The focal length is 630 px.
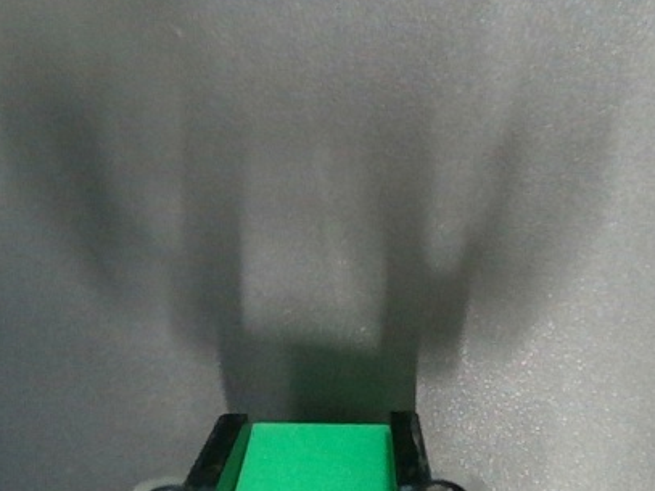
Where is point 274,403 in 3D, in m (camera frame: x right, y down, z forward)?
(-0.014, 0.043, 0.171)

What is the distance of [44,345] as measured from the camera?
175 mm

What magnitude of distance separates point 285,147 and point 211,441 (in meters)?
0.071

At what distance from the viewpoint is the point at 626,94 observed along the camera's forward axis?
0.423 ft

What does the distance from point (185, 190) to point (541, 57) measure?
0.087m

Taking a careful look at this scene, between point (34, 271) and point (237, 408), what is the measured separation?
0.213ft

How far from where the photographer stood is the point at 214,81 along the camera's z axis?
5.65 inches

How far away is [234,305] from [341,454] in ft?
0.154

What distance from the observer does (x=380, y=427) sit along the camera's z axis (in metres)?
0.149

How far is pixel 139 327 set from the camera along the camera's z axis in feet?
0.552

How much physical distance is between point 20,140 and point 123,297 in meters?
0.046

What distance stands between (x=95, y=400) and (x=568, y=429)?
129 mm

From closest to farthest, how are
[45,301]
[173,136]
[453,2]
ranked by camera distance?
[453,2] < [173,136] < [45,301]

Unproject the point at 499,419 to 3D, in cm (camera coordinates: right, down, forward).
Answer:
(4.5, 4.5, 16.1)

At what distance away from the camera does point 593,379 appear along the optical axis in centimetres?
15.3

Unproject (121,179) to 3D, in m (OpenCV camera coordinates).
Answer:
(-0.050, -0.016, 0.156)

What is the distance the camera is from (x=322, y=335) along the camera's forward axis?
0.528ft

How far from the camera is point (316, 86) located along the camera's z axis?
0.140m

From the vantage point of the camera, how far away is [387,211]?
5.78 inches

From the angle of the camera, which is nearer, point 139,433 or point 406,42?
point 406,42

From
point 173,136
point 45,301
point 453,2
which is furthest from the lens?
point 45,301

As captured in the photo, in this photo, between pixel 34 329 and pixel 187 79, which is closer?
pixel 187 79

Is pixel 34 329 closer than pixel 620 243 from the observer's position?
No
